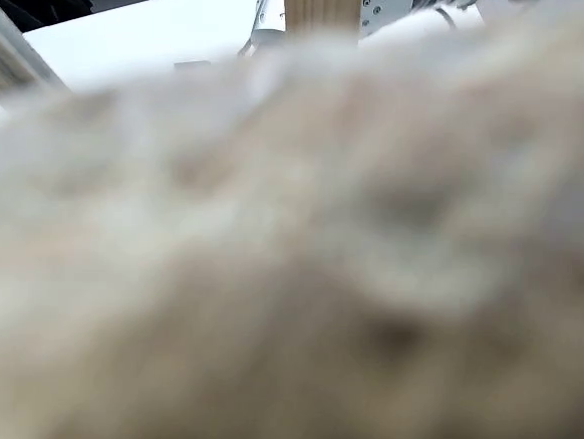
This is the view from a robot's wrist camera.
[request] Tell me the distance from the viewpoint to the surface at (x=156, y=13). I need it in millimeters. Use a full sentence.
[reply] The camera is separated from the surface at (x=156, y=13) by 506 mm.
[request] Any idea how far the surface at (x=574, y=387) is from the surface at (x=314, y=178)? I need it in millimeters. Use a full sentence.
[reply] As the crow flies, the surface at (x=574, y=387) to the surface at (x=314, y=178) is 34 mm.
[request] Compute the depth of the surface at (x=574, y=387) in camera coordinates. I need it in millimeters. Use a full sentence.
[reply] The distance from the camera to the surface at (x=574, y=387) comes out to 26 mm.
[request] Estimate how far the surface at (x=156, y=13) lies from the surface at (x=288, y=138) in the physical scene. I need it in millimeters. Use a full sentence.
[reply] From the surface at (x=288, y=138) to the surface at (x=156, y=13) it is 593 mm.
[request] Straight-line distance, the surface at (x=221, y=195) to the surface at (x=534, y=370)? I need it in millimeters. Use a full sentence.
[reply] The estimated distance from the surface at (x=534, y=370) to the surface at (x=221, y=195) is 39 mm.
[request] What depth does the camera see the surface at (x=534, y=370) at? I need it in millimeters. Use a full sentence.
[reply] Looking through the camera, the surface at (x=534, y=370) is about 27 mm away.
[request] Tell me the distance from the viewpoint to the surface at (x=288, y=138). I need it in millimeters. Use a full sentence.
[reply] Relative to the camera, the surface at (x=288, y=138) sits at a depth of 47 mm.
